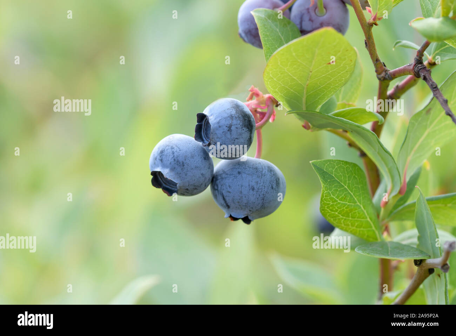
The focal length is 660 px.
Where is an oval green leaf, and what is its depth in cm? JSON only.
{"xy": [360, 141], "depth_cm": 14.4}
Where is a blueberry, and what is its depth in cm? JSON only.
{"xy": [248, 188], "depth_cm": 14.2}
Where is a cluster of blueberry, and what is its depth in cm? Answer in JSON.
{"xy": [229, 175], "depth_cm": 14.2}
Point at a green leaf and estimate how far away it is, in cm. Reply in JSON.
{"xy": [433, 250], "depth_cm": 13.9}
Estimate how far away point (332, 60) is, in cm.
12.8
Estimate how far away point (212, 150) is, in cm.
13.9
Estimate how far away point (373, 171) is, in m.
0.164
